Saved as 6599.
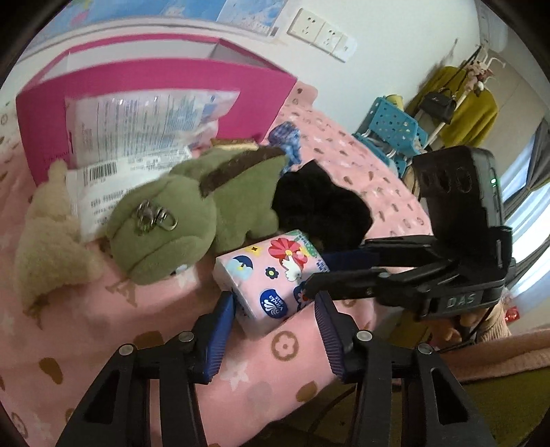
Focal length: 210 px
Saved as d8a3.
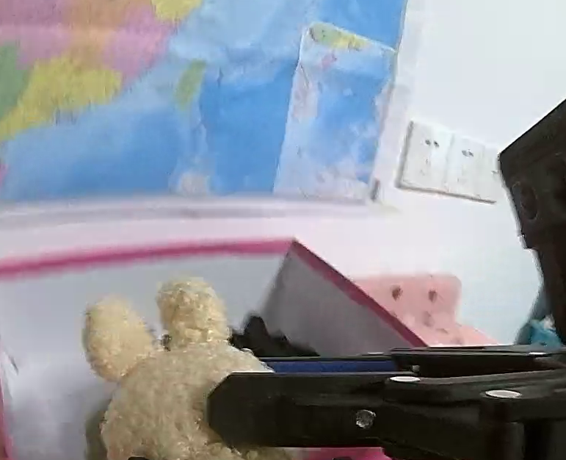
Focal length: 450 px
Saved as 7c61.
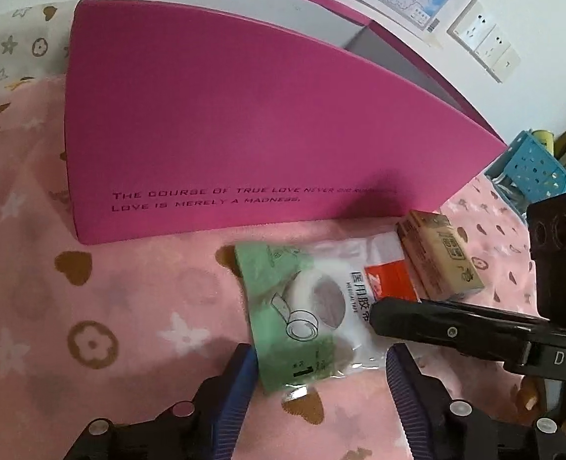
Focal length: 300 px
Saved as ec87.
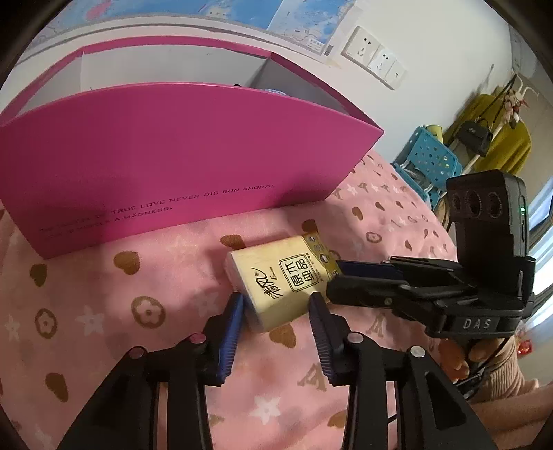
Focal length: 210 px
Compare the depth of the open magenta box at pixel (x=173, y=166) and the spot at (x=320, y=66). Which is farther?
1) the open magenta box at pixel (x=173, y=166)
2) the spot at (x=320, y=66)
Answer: 2
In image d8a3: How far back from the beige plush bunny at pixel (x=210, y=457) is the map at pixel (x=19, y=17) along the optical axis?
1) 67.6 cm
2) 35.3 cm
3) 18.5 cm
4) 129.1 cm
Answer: 3
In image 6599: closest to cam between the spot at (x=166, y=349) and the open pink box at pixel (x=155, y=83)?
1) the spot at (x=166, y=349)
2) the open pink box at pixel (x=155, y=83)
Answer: 1
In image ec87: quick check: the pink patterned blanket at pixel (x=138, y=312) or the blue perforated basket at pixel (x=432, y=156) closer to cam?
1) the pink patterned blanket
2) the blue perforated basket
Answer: 1
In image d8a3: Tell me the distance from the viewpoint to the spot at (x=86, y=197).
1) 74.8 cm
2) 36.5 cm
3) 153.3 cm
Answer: 2
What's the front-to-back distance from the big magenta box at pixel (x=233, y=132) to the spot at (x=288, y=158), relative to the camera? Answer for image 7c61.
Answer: 2.5 cm.
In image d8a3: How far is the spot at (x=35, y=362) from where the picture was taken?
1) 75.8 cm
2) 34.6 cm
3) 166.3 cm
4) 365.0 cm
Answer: 2
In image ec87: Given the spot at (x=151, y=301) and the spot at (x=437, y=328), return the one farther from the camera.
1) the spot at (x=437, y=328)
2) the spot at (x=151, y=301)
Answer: 2
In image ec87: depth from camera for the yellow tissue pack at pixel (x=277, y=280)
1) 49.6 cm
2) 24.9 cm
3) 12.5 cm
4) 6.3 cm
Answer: 3
